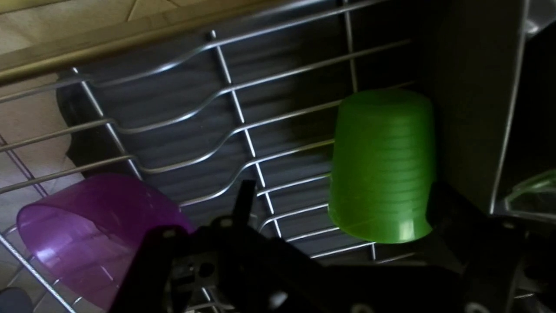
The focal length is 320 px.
<question>I'm trying to figure out the layout here. Is the dish rack near 192,137 on the left or the right of the green cup near 383,176 in the photo?</question>
<answer>Left.</answer>
<question>From the camera's view, compared with the green cup near 383,176, is the purple cup near 124,208 right or left?</question>
<answer>Left.</answer>
<question>Please state whether the dish rack near 192,137 is down or up from the purple cup near 124,208 in the image frame.</question>
<answer>Up.</answer>
